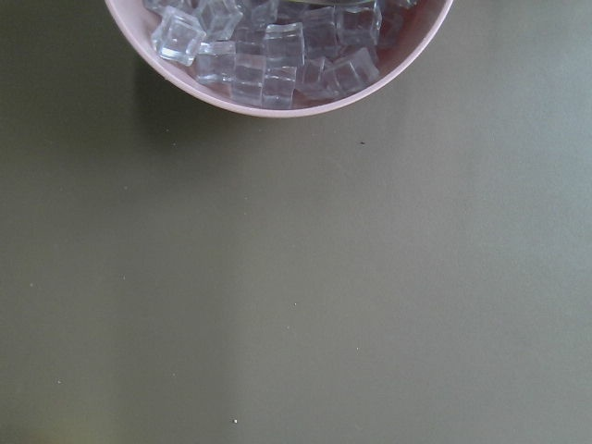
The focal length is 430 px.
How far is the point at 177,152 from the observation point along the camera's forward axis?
324 mm

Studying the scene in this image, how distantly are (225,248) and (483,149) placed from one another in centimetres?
21.3

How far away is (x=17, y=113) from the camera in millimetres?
320

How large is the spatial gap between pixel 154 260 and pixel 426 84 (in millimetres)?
247

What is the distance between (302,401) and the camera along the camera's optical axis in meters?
0.335

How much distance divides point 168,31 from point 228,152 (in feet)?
0.319

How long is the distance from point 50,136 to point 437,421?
0.371 metres

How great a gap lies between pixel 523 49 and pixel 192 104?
0.255 m

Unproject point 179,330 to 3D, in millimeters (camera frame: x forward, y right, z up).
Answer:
(330, -91, -85)

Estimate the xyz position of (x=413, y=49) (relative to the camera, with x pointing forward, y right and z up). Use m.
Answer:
(0.231, 0.063, 0.092)

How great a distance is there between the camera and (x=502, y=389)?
0.338m

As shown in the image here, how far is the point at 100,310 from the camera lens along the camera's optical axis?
328mm

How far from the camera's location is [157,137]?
0.323 meters

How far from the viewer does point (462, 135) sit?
0.328m

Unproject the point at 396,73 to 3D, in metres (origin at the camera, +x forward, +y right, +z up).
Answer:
(0.227, 0.053, 0.078)

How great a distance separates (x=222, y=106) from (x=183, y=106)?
0.108 m

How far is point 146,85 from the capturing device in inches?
12.65

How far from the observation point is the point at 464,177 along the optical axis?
1.082 feet
